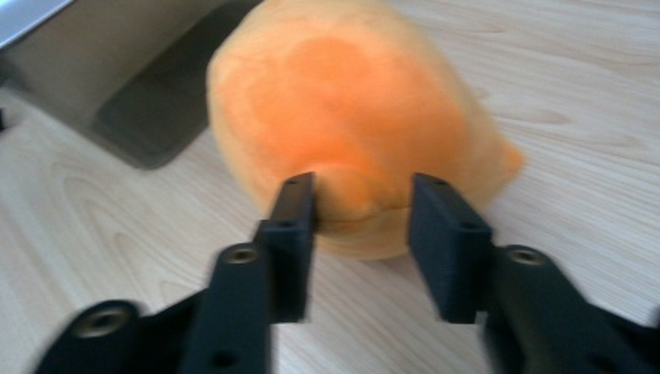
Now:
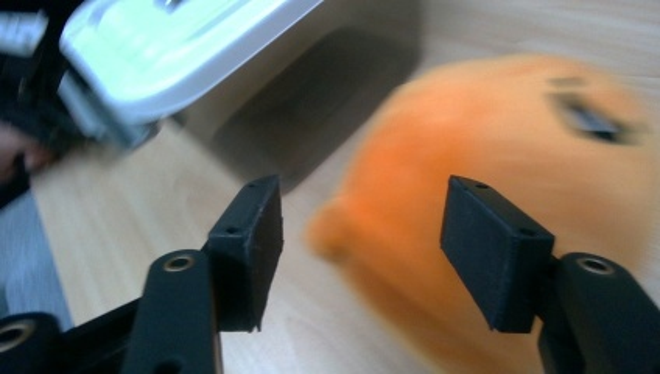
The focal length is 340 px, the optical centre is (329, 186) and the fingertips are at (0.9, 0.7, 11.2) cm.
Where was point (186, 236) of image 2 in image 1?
[62, 218]
